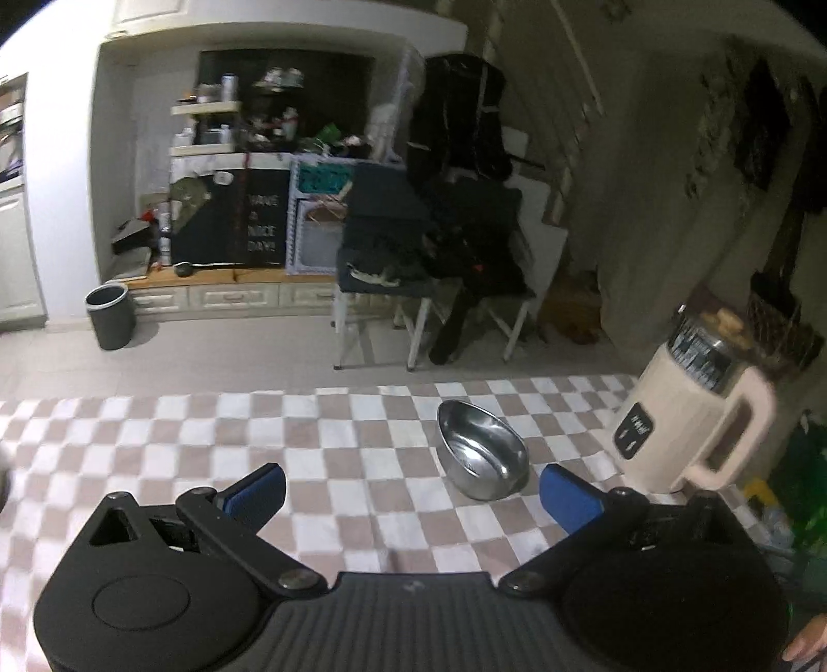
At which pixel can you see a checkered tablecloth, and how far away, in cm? (321, 444), 39.2 cm
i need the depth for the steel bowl It's about 39.7 cm away.
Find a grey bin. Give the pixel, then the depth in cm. (109, 317), 138.5 cm
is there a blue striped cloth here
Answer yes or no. No.
